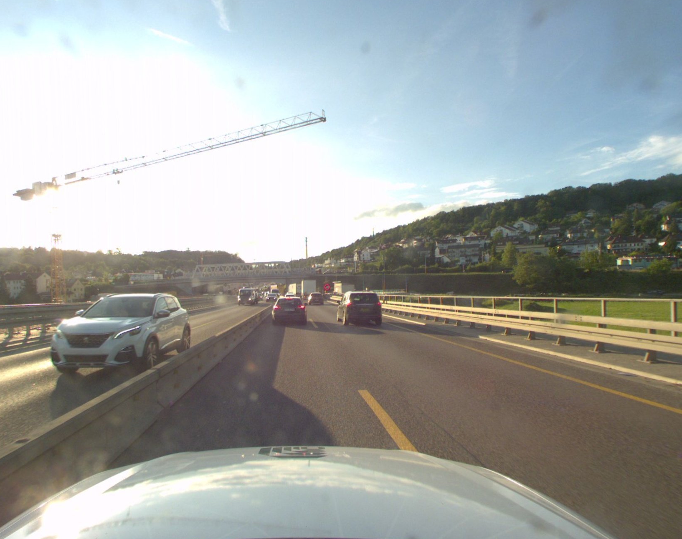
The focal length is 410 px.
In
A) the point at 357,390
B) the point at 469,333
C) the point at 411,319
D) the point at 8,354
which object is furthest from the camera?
the point at 411,319

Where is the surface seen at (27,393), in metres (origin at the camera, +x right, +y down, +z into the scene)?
(-4.92, 1.92, 5.67)

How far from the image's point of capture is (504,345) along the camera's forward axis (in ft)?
39.4

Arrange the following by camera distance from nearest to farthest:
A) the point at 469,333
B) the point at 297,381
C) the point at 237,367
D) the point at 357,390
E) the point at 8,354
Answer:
1. the point at 357,390
2. the point at 297,381
3. the point at 237,367
4. the point at 8,354
5. the point at 469,333

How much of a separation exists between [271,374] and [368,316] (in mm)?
11579

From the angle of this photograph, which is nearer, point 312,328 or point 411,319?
point 312,328

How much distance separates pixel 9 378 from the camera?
6725 mm

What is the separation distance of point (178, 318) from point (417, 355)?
5.93 metres

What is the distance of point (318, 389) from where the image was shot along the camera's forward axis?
6344 millimetres

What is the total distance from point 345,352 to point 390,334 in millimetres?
4872

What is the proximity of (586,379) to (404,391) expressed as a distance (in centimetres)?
344

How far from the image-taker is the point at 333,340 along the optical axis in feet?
43.0

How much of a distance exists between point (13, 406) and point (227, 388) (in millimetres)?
3032

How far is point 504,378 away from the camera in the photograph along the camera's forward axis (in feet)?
24.2

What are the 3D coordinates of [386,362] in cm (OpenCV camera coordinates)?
(95, 201, 895)

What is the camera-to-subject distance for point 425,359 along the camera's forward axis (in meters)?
9.34

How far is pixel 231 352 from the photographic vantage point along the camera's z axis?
33.9ft

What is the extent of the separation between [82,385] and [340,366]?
4.89 m

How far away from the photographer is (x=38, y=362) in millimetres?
8458

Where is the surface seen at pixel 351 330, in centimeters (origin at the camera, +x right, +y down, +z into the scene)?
(36, 248, 1660)

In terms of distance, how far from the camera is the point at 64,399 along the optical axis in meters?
5.41

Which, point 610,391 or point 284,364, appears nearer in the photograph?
point 610,391

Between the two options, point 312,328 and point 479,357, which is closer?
point 479,357
